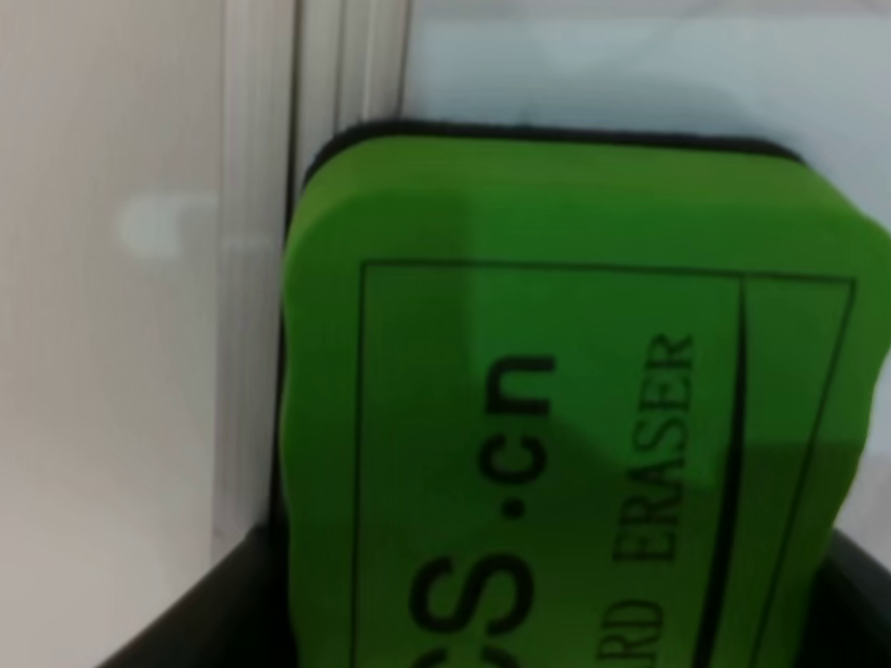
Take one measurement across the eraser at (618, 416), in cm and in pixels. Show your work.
Physical span ≈ 5.5 cm
Edges: (281, 408), (868, 423)
Apparent span = √((868 − 281)² + (423 − 408)²) = 587 px
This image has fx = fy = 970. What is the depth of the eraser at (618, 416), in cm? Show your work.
Depth = focal length × physical span ÷ apparent span = 970 × 5.5 ÷ 587 = 9.1 cm
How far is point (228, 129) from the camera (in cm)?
9.6
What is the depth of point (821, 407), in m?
0.09
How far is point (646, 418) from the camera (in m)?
0.09
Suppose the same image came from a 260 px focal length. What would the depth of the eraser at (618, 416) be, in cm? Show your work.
Depth = focal length × physical span ÷ apparent span = 260 × 5.5 ÷ 587 = 2.4 cm
